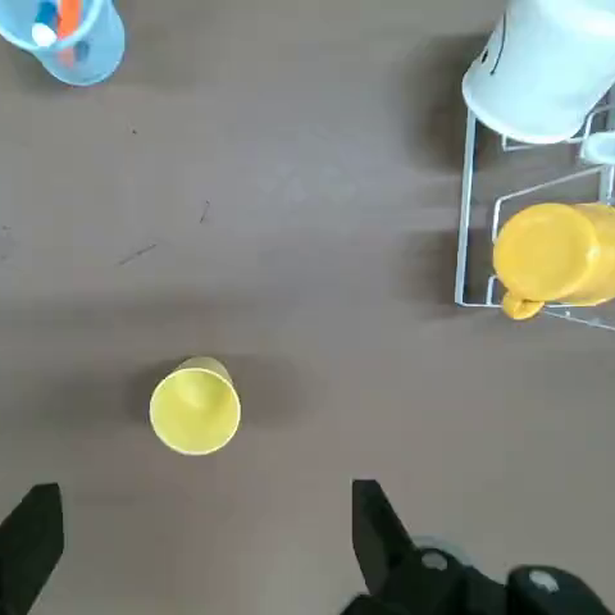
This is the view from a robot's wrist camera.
If someone looks at this photo as it is, which side, right or left, should they search for the yellow cup at <195, 402>?
Answer:
left
Supposing the image were spun a quarter turn four times, would the yellow cup at <195, 402> lie to the left or right of the blue cup at <87, 57>?
Answer:
right
If you spun the picture half a turn, which of the yellow cup at <195, 402> or the blue cup at <87, 57> would sit lower in the frame?
Answer:
the blue cup
